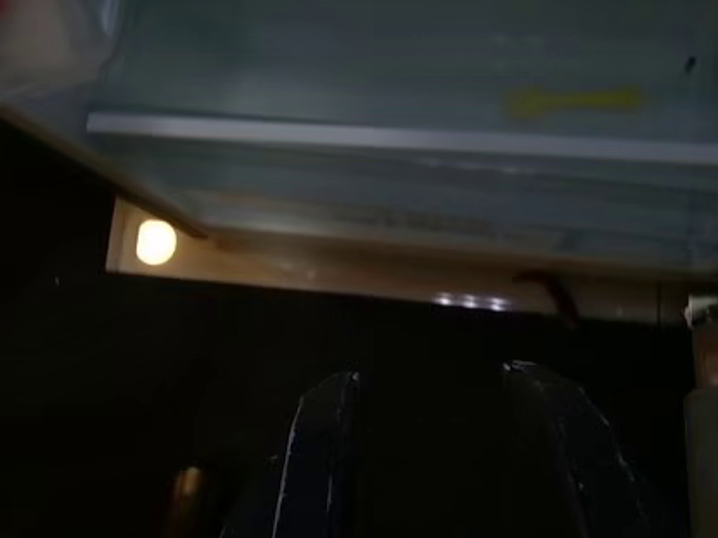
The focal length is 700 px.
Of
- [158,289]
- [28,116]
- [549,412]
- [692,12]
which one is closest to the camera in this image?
[549,412]

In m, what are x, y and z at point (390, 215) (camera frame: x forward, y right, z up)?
(0.572, 0.026, 0.044)

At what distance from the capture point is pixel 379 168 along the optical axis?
465mm

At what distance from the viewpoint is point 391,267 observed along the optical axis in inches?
28.46

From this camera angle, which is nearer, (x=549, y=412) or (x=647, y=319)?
(x=549, y=412)

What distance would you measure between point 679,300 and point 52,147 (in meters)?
0.552

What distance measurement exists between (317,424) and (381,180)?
1.355ft

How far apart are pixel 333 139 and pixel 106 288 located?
0.456 metres

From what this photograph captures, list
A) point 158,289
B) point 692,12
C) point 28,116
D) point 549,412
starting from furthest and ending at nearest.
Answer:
1. point 158,289
2. point 692,12
3. point 28,116
4. point 549,412

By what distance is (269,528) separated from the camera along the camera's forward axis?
0.238 feet

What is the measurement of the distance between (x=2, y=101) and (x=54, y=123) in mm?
50

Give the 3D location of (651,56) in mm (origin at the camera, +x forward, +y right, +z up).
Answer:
(610, 258, 188)

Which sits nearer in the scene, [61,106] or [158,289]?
[61,106]

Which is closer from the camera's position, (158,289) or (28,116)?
(28,116)

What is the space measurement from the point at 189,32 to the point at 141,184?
5.30 inches

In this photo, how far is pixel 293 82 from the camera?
0.672 meters

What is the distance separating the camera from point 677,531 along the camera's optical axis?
70 mm

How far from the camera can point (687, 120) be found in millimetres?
593

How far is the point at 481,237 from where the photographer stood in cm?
58.8

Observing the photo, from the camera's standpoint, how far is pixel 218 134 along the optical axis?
0.442 meters

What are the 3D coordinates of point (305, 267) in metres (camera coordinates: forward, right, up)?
(0.745, -0.057, 0.002)

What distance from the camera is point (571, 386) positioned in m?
0.093

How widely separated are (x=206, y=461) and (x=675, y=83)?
0.578 m
